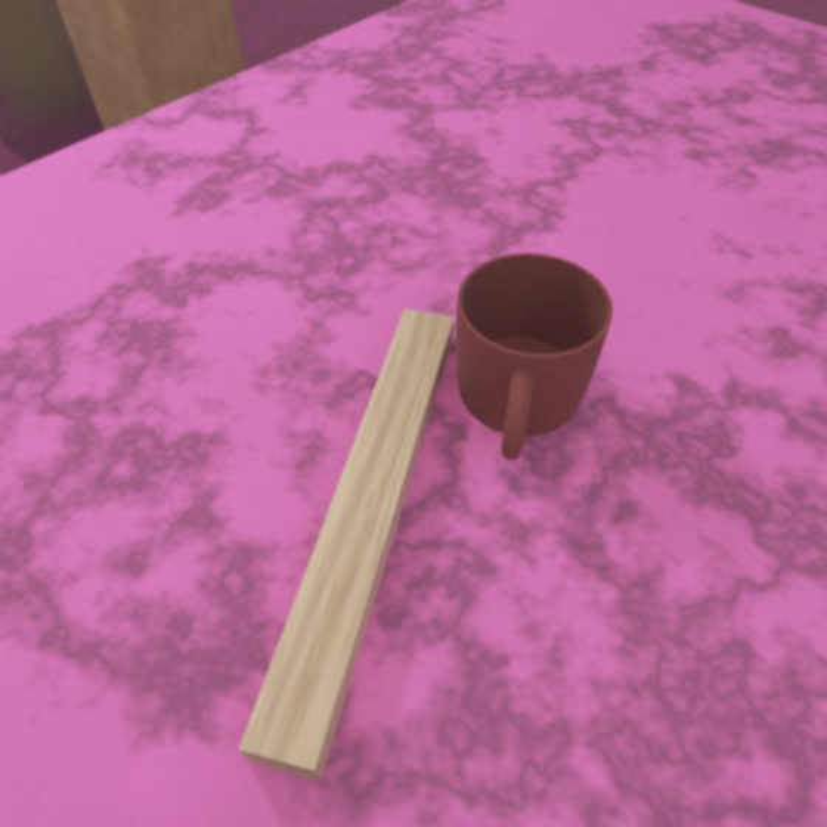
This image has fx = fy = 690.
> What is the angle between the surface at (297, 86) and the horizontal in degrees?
0
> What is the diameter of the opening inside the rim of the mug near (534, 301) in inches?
3
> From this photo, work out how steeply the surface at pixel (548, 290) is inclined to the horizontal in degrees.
88
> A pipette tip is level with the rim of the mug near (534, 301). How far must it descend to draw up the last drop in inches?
2
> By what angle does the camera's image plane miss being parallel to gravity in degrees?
51
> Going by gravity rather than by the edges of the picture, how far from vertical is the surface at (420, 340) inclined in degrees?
90
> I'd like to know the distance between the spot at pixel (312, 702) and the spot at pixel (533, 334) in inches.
9
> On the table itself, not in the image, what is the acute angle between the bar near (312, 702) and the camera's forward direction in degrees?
14
